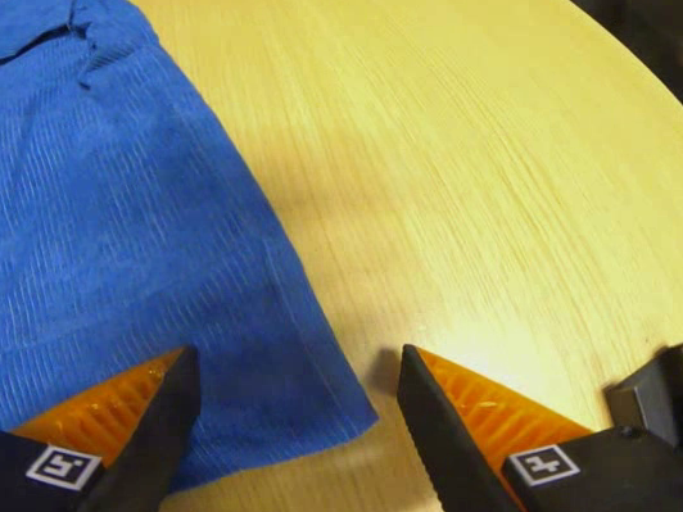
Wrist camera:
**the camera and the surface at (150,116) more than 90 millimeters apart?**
Yep.

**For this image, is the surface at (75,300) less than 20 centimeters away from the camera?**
Yep.

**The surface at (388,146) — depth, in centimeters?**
18.3 centimeters.

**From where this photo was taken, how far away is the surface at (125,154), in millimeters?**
162 millimeters.

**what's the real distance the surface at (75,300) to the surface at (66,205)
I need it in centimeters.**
5.1 centimeters.

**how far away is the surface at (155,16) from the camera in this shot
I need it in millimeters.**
222 millimeters.

